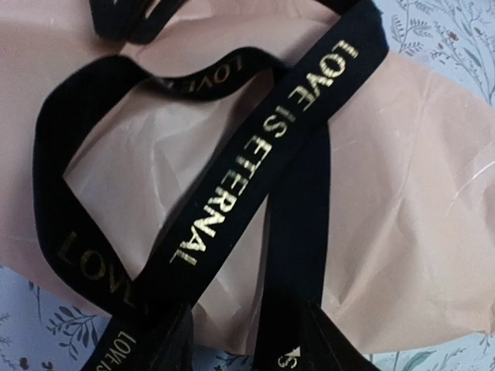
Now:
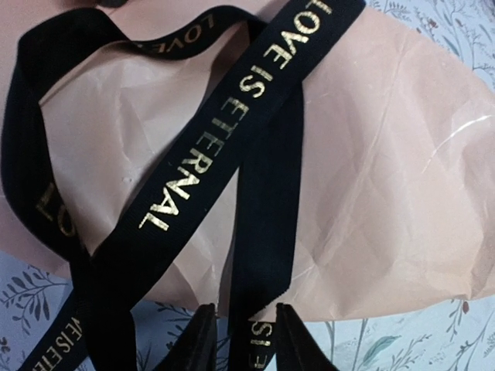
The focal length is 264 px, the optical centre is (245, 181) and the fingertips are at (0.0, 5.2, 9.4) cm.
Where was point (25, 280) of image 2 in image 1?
[72, 310]
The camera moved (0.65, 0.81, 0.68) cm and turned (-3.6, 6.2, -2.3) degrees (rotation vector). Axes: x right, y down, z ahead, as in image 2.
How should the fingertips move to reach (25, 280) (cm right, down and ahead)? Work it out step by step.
In image 1: (72, 310)
Lens distortion: too large to triangulate
Estimated depth ≈ 10.2 cm
Right of the camera ≈ -12.0 cm
Down from the camera ≈ 5.4 cm
From the fingertips = (right, down, depth) - fingertips = (-12.0, 5.4, 10.2) - (0.0, 5.2, 9.4) = (-12.0, 0.2, 0.8) cm
Between the fingers? no
